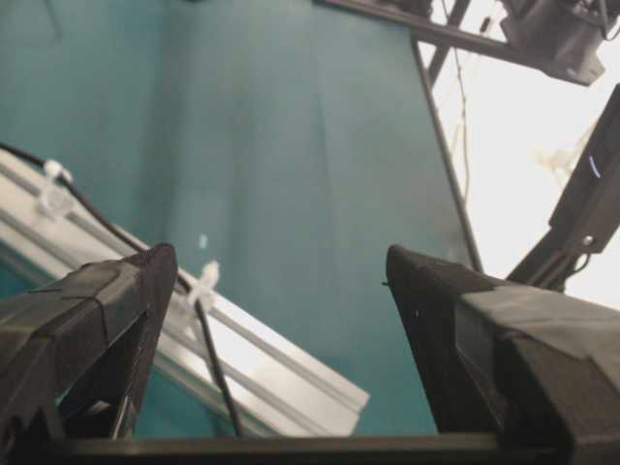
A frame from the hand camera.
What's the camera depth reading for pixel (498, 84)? 78.4 cm.
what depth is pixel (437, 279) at 12.6 cm.
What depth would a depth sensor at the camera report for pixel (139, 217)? 47.8 cm.
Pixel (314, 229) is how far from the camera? 53.0 cm.
